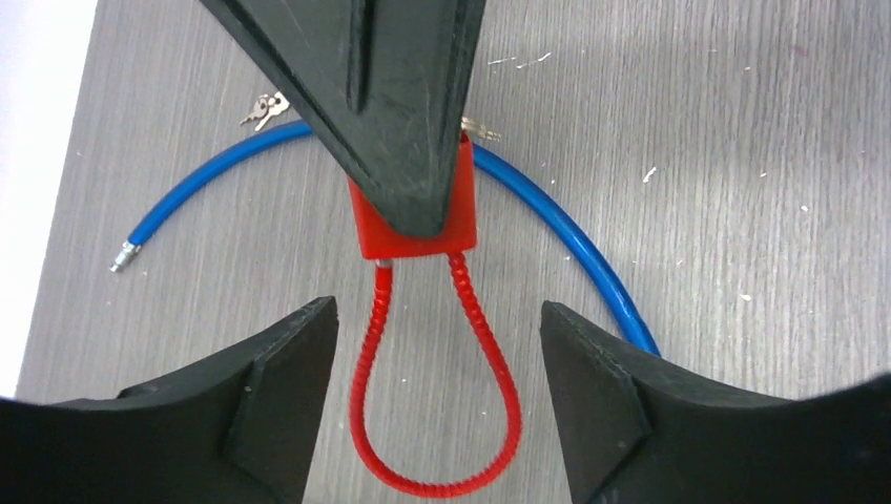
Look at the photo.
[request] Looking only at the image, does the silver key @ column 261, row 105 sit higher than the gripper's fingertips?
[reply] yes
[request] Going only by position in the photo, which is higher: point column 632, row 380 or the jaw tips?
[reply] the jaw tips
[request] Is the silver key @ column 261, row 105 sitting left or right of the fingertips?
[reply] left
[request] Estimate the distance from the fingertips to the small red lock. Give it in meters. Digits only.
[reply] 0.038
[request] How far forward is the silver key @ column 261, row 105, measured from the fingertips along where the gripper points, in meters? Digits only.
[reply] 0.229
